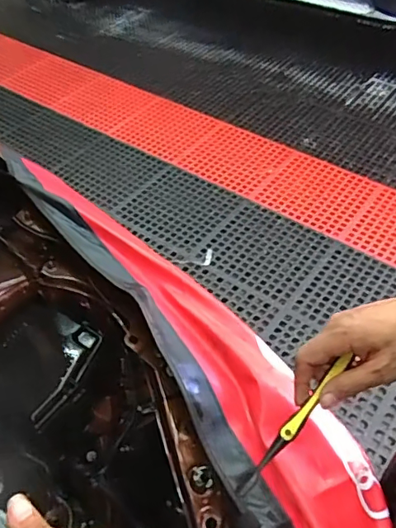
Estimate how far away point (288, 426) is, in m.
0.474
